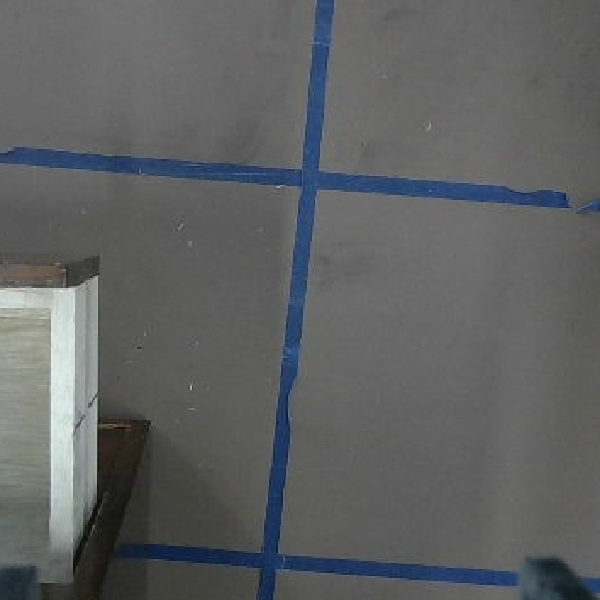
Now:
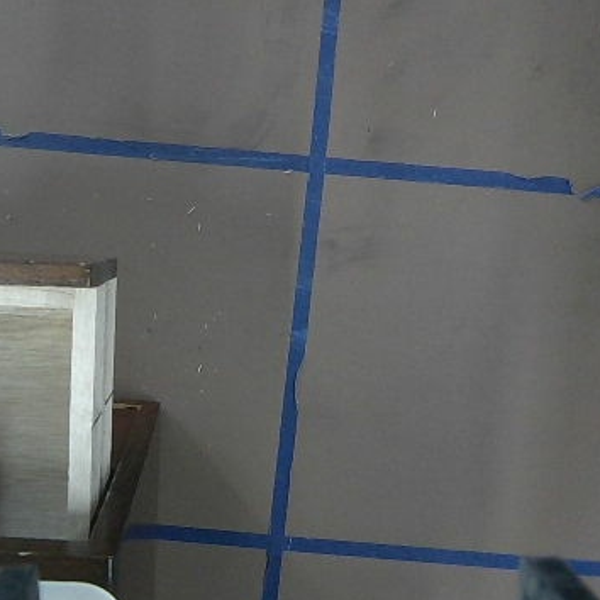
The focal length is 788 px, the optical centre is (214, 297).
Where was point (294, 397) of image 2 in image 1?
[286, 415]
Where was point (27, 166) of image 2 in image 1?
[13, 182]
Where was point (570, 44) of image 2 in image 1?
[567, 56]
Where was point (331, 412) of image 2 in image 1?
[324, 430]
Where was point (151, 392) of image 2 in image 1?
[141, 410]
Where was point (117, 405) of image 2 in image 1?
[105, 423]
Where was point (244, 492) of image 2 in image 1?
[237, 510]
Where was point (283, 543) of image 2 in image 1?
[277, 561]
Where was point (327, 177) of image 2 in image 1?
[320, 192]
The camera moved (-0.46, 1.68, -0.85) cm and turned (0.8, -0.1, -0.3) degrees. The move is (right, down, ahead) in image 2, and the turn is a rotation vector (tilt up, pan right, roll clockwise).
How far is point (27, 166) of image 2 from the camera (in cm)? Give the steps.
In image 1: (13, 182)
Lens distortion: small
With the camera's turn undone = (13, 182) rotated by (-0.8, 0.1, 0.3) degrees = (15, 192)
Disparity in y = 192 − 166 = 26 px
Pixels from centre = 192 − 297 = -105 px
Depth = (focal length × move down − pixels from centre × move ahead) ÷ disparity = (788 × 1.68 − (-105) × (-0.85)) ÷ 26 = (1323.84 − 89.25) ÷ 26 = 1234.59 ÷ 26 = 47.5 cm
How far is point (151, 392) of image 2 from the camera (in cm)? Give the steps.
In image 1: (141, 410)
Lens distortion: small
With the camera's turn undone = (141, 410) rotated by (-0.8, 0.1, 0.3) degrees = (142, 421)
Disparity in y = 421 − 392 = 29 px
Pixels from centre = 421 − 297 = 124 px
Depth = (focal length × move down − pixels from centre × move ahead) ÷ disparity = (788 × 1.68 − 124 × (-0.85)) ÷ 29 = (1323.84 − (-105.4)) ÷ 29 = 1429.24 ÷ 29 = 49.3 cm
